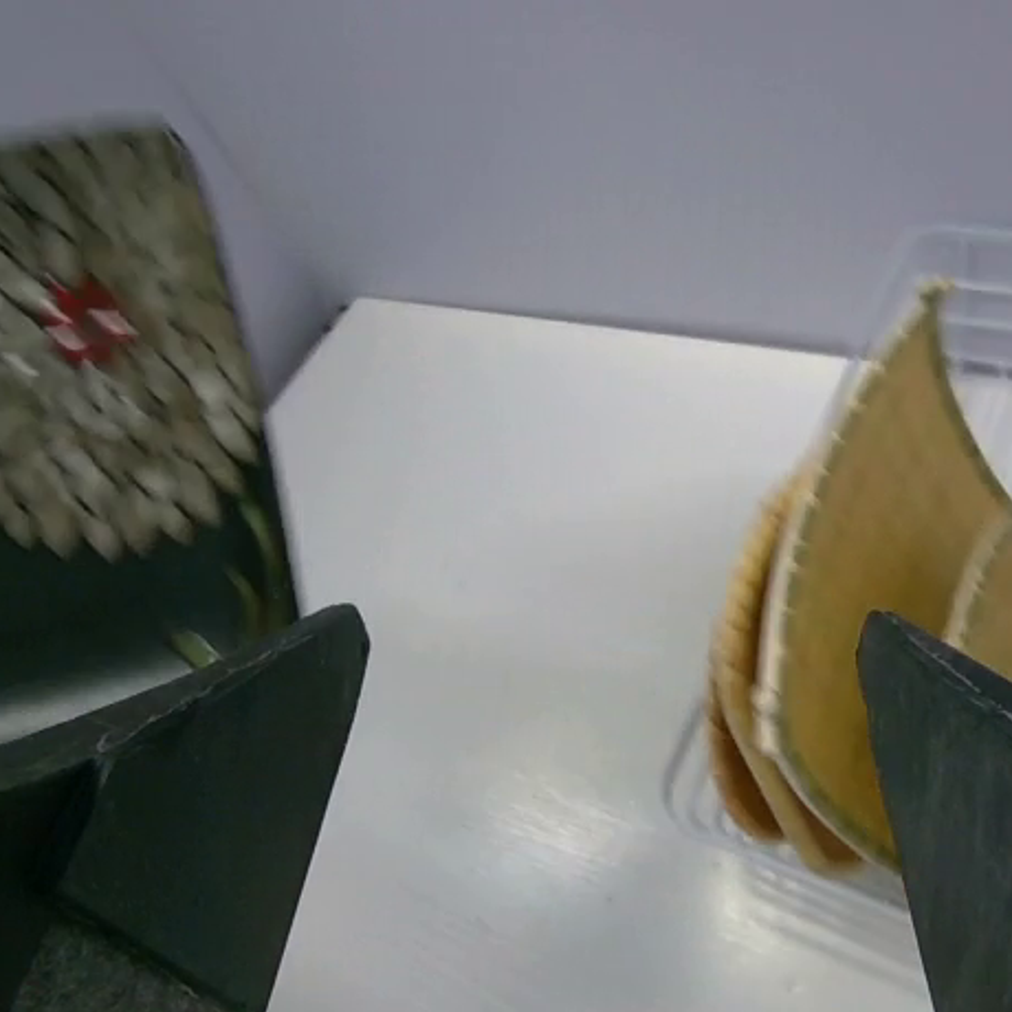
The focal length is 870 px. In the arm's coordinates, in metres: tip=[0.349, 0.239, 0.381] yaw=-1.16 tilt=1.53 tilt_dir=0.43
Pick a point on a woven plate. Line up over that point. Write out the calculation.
Woven plate: pixel (755, 793)
Where the gripper would land: (845, 986)
Offset right in the image ≈ -0.012 m
Offset up in the image ≈ 0.049 m
Image right, in the arm's axes = (cos(yaw), sin(yaw)) = (cos(-1.16), sin(-1.16)) = (0.399, -0.917)
Image up, in the arm's axes = (-sin(yaw), cos(yaw)) = (0.917, 0.399)
Move = offset right × image right + offset up × image up = -0.012 × (0.399, -0.917) + 0.049 × (0.917, 0.399) = (0.040, 0.031) m
Target = tip + move = (0.349, 0.239) + (0.040, 0.031) = (0.389, 0.270) m
Distance to move = √(0.040² + 0.031²) = 0.051 m
Already lined up (within 0.02 m)? 0.051 ≥ 0.02, so no
